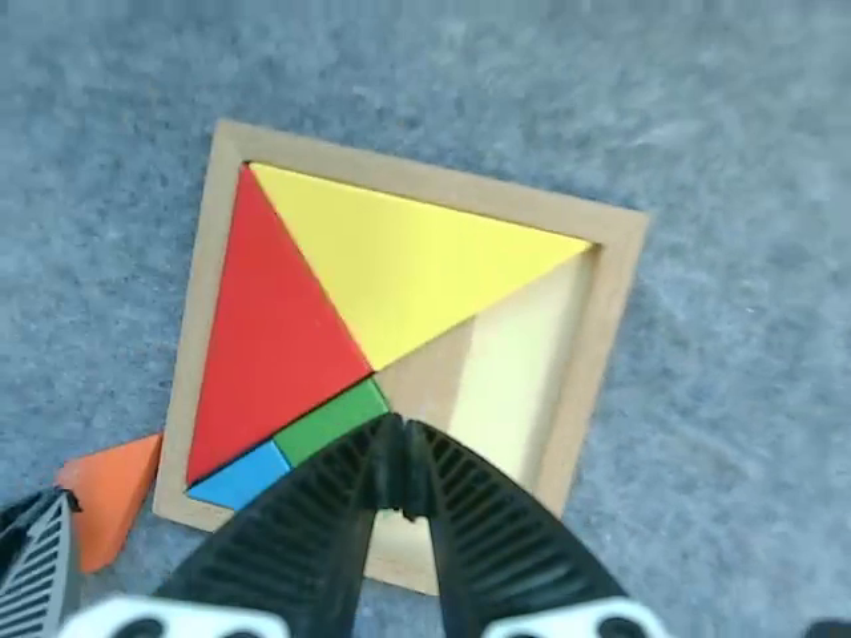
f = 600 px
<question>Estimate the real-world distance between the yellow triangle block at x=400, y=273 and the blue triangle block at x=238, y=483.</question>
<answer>8.1 cm</answer>
